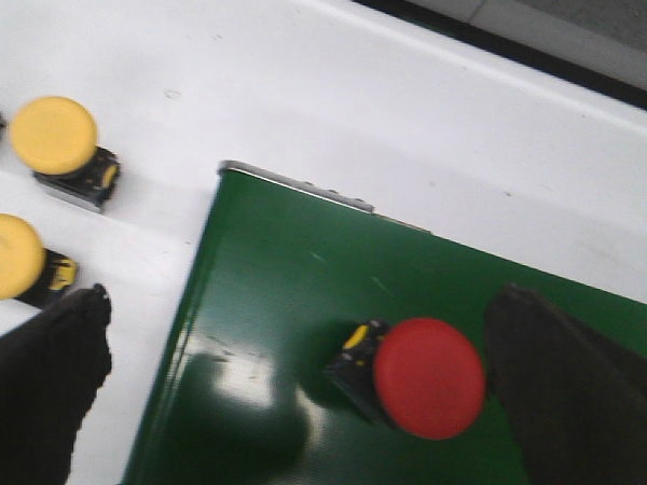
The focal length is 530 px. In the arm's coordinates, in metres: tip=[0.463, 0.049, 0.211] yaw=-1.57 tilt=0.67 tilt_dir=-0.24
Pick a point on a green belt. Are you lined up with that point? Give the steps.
Green belt: at (281, 324)
Where the gripper would land, going straight down: (236, 358)
Gap right in the image ≈ 0.020 m
Gap up in the image ≈ 0.015 m
Image right, in the arm's axes = (cos(yaw), sin(yaw)) = (cos(-1.57), sin(-1.57)) = (0.001, -1.000)
Image up, in the arm's axes = (-sin(yaw), cos(yaw)) = (1.000, 0.001)
Move = gap right × image right + gap up × image up = 0.020 × (0.001, -1.000) + 0.015 × (1.000, 0.001) = (0.015, -0.020) m
Goal = tip + move = (0.463, 0.049) + (0.015, -0.020) = (0.478, 0.029) m
Distance to move = √(0.015² + (-0.020)²) = 0.025 m
Lined up (within 0.02 m)? 0.025 ≥ 0.02, so no
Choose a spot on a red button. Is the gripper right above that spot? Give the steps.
Red button: at (426, 377)
Where the gripper would land, going straight down: (236, 358)
Gap right in the image ≈ 0.052 m
Gap up in the image ≈ -0.005 m
Image right, in the arm's axes = (cos(yaw), sin(yaw)) = (cos(-1.57), sin(-1.57)) = (0.001, -1.000)
Image up, in the arm's axes = (-sin(yaw), cos(yaw)) = (1.000, 0.001)
Move = gap right × image right + gap up × image up = 0.052 × (0.001, -1.000) + (-0.005) × (1.000, 0.001) = (-0.005, -0.052) m
Goal = tip + move = (0.463, 0.049) + (-0.005, -0.052) = (0.458, -0.003) m
Distance to move = √((-0.005)² + (-0.052)²) = 0.052 m
Lined up (within 0.02 m)? 0.052 ≥ 0.02, so no
